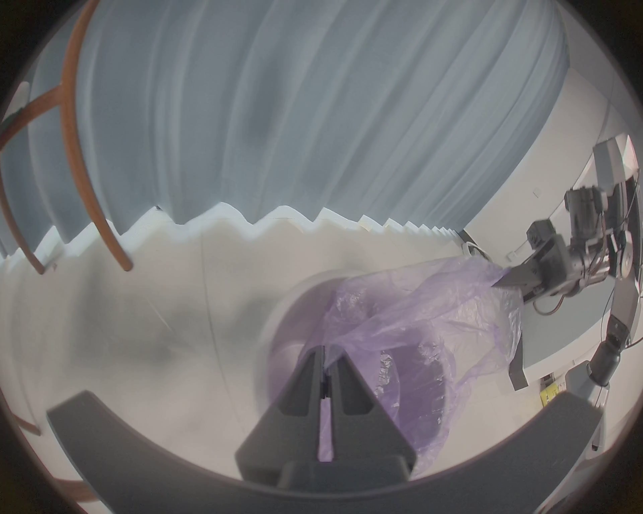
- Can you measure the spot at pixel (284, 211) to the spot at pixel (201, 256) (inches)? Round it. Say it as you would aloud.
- thirteen inches
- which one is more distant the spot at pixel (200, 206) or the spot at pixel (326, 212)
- the spot at pixel (326, 212)
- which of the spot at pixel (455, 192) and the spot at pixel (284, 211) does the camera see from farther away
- the spot at pixel (455, 192)
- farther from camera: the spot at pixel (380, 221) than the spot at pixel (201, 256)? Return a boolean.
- true
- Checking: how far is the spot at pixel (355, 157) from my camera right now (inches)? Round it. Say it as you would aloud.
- twenty inches
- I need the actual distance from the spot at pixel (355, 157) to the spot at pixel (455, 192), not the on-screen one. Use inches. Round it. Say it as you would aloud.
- thirty inches
